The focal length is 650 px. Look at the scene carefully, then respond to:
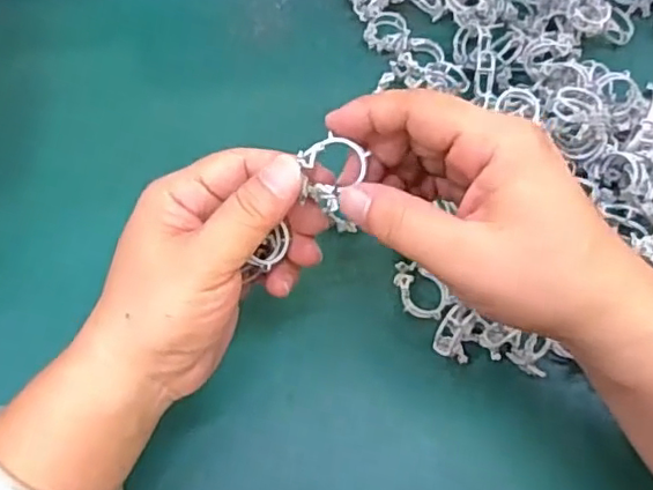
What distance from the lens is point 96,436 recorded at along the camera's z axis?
25.5 cm

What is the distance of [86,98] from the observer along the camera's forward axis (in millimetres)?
397

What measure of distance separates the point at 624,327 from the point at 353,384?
149 mm

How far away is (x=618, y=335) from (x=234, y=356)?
186mm

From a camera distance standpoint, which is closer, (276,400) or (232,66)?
(276,400)

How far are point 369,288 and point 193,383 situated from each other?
0.12 meters

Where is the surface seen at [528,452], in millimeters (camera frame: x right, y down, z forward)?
(95, 96, 330)

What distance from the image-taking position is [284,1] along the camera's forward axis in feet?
1.43

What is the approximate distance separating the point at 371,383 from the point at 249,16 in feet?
0.83

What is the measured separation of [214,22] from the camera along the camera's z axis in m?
0.43

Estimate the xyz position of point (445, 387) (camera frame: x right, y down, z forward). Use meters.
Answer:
(0.059, 0.069, 0.340)

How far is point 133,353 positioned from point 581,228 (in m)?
0.17

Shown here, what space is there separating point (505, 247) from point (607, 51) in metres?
0.26

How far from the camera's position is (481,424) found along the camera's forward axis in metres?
0.34

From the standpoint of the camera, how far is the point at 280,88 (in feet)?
1.34

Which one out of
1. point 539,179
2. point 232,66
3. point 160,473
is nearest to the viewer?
point 539,179

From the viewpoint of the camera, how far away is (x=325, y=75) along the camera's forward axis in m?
0.41

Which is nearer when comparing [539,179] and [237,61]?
[539,179]

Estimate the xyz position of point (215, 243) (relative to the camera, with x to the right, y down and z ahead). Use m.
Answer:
(-0.042, -0.001, 0.245)

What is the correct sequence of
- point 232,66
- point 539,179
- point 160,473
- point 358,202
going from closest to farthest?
point 539,179 → point 358,202 → point 160,473 → point 232,66

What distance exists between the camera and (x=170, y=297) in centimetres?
24.7

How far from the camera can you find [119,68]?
16.03 inches

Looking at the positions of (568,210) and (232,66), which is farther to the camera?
(232,66)
